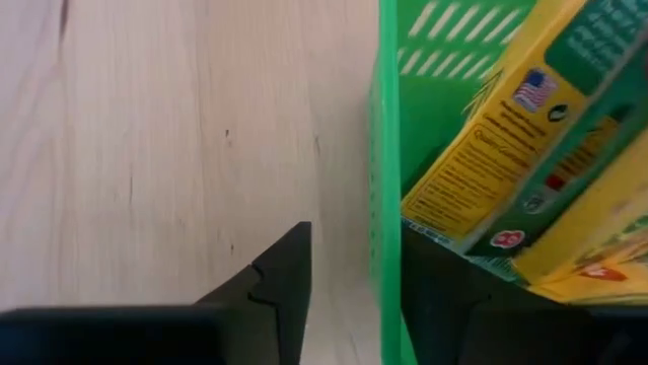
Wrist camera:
**Question:** Work out whether the spot at pixel (51, 71) or the spot at pixel (449, 304) is the more distant one.
**Answer:** The spot at pixel (51, 71)

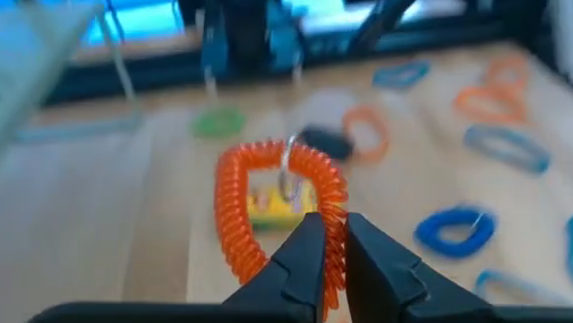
**Question:** Work out whether the spot at pixel (360, 303) or the spot at pixel (542, 84) is the more distant one.
**Answer:** The spot at pixel (542, 84)

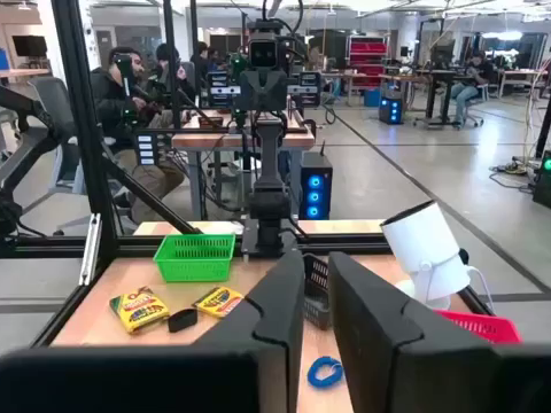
**Question:** Work out whether the spot at pixel (499, 43) or the spot at pixel (450, 113) is the more distant one.
**Answer:** The spot at pixel (450, 113)

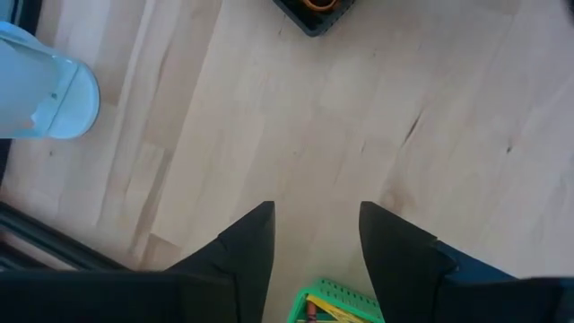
**Question:** Work out whether the spot at pixel (131, 95) or the spot at pixel (395, 187) is the more distant one.
**Answer:** The spot at pixel (131, 95)

